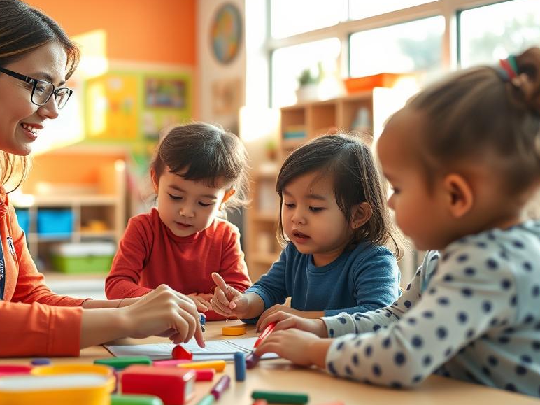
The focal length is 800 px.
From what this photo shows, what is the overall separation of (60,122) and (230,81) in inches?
51.8

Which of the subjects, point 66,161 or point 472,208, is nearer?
point 472,208

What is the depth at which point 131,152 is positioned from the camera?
6.21m

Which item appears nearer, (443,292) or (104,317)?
(443,292)

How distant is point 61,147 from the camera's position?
19.5ft

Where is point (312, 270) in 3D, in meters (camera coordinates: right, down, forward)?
(0.09, 0.14, 1.68)

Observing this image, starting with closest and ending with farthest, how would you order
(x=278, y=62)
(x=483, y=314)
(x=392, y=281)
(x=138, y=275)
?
(x=483, y=314)
(x=392, y=281)
(x=138, y=275)
(x=278, y=62)

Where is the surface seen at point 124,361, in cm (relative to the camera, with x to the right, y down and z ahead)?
(-19, 21, 104)

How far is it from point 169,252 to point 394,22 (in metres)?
3.43

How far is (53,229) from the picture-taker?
18.7ft

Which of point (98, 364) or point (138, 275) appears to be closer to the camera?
point (98, 364)

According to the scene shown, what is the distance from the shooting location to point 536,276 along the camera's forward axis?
0.97 meters

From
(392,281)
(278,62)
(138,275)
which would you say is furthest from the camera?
(278,62)

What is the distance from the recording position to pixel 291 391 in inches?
37.3

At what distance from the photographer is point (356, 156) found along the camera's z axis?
5.52 ft

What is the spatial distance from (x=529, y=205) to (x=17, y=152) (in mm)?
917

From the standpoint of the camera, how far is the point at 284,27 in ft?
19.5

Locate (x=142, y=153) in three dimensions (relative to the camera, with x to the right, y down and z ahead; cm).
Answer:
(-100, -39, 626)

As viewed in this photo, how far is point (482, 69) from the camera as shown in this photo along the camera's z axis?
1.03 meters

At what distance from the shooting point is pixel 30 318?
3.60 feet

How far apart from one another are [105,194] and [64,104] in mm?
4403

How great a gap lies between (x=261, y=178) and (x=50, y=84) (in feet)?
12.9

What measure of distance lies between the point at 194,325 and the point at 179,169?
2.50 feet
